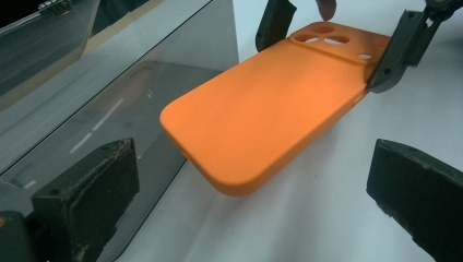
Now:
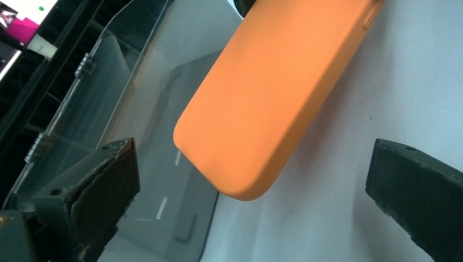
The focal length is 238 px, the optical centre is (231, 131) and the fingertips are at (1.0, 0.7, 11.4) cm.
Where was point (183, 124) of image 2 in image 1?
[173, 111]
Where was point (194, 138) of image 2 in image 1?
[187, 126]
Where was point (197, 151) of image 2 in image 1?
[189, 137]
